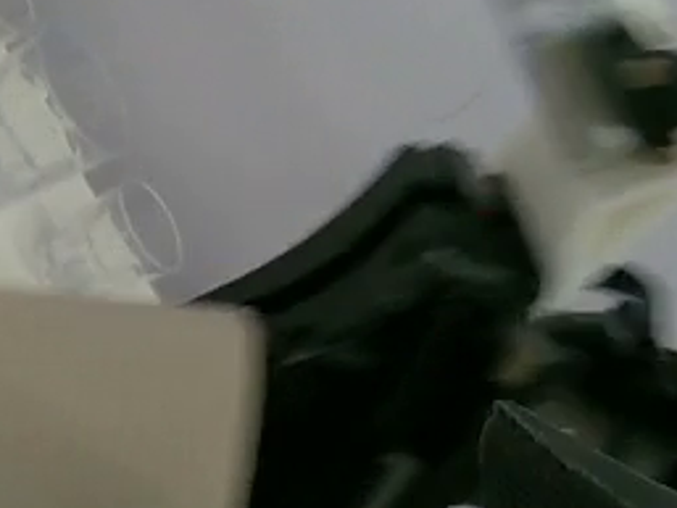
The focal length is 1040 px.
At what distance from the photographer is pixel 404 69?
2.488ft

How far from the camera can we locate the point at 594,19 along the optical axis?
19.9cm

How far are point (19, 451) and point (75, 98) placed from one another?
2.072 ft

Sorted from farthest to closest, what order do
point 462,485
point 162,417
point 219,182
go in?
point 219,182
point 462,485
point 162,417

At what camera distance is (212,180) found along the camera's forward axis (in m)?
0.80

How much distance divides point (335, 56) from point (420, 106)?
0.231ft

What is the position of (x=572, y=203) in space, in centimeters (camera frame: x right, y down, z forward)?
(4.6, -1.0, 21.6)

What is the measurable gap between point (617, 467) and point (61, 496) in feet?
0.37

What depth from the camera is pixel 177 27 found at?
76.3 centimetres

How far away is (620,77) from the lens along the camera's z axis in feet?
0.67

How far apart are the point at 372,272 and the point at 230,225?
1.922 ft

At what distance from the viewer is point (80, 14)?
2.515ft

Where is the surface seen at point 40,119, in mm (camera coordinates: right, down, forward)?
(-205, -93, 693)

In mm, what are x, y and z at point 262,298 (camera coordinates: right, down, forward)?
(-19, 11, 257)

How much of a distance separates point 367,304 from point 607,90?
6.5 cm

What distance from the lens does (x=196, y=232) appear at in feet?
2.68

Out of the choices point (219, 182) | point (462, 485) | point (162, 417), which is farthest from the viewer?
point (219, 182)

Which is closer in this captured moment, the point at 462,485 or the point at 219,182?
the point at 462,485

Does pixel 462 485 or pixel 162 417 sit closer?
pixel 162 417

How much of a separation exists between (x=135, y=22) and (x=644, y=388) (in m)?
0.59

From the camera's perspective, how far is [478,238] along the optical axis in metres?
0.24

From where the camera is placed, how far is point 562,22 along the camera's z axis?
0.20 metres
